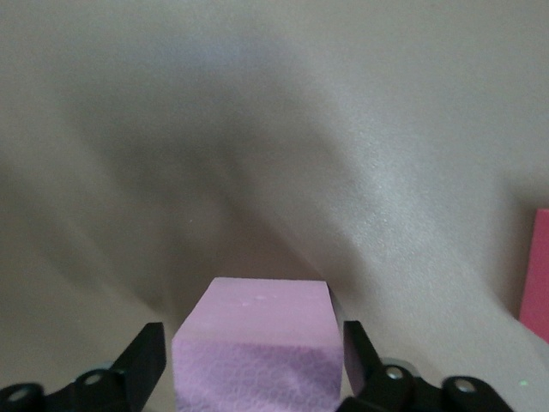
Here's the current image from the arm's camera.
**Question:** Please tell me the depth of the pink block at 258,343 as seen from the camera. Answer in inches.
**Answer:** Roughly 4.3 inches from the viewpoint.

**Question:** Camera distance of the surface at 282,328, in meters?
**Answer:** The depth is 0.118 meters.

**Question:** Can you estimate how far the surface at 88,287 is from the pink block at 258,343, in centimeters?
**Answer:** ~11.8 centimeters

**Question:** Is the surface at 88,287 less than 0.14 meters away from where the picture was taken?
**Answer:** No

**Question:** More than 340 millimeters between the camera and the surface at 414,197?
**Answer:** No

